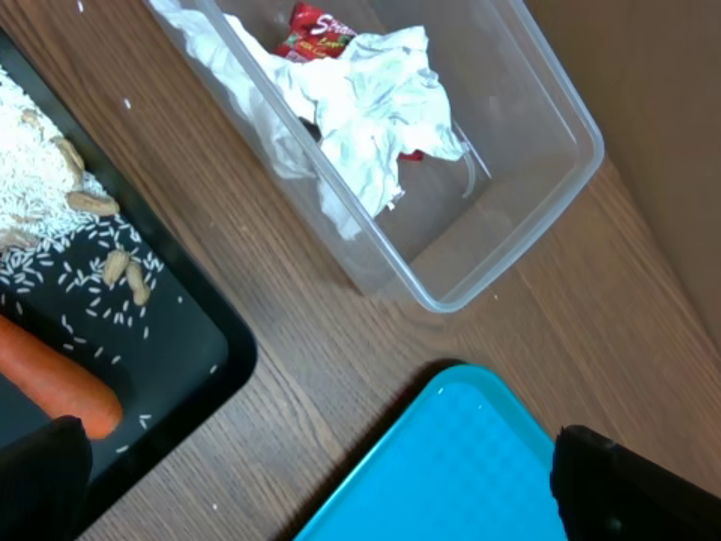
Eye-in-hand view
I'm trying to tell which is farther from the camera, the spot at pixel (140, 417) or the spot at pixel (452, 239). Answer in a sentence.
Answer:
I think the spot at pixel (452, 239).
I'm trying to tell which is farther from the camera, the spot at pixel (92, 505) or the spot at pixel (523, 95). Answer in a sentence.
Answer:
I think the spot at pixel (523, 95).
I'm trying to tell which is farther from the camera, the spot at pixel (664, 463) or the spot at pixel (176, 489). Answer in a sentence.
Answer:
I think the spot at pixel (664, 463).
